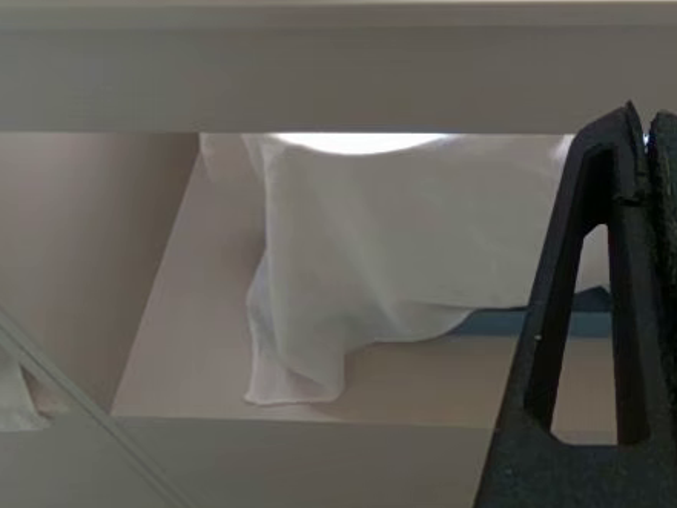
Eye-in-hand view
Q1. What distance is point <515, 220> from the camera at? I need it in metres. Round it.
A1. Depth: 0.74 m.

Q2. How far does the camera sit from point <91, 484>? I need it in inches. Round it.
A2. Roughly 44 in from the viewpoint.

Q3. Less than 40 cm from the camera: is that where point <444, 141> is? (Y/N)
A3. N.

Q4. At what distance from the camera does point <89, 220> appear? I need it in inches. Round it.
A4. Approximately 36 in.

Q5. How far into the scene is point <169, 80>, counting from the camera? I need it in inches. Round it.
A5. 20 in or so.

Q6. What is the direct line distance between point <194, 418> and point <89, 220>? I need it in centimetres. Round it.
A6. Close to 19 cm.

